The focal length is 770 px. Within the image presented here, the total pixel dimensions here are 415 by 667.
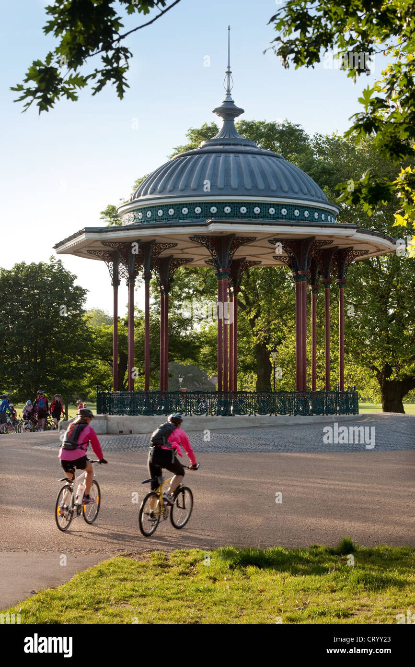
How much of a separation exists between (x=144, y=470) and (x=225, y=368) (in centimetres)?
1182

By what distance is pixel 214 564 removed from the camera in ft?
29.4

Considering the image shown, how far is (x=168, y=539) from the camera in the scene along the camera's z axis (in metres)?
10.7

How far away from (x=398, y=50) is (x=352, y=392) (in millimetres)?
19241

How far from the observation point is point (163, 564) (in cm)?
913

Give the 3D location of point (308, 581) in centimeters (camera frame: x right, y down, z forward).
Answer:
(108, 264, 819)

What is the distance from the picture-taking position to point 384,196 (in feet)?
31.3

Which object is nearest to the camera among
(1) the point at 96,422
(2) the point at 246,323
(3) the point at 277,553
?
(3) the point at 277,553

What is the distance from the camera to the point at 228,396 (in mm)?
26484

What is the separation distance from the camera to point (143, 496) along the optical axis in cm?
1398

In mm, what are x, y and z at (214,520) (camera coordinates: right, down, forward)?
(106, 2841, 11688)

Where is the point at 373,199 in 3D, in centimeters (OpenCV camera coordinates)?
(204, -164, 945)

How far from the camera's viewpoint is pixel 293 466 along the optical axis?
699 inches

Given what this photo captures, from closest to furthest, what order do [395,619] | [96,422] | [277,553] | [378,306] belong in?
[395,619], [277,553], [96,422], [378,306]

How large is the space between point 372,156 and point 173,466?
36988mm

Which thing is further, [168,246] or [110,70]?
[168,246]

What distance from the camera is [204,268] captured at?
47188 mm

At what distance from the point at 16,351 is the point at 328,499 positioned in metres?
34.8

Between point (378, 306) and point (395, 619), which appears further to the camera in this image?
point (378, 306)

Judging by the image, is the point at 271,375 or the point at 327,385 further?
the point at 271,375

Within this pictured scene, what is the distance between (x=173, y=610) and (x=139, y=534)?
3755 mm

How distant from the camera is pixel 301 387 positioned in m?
28.2

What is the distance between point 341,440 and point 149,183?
13353mm
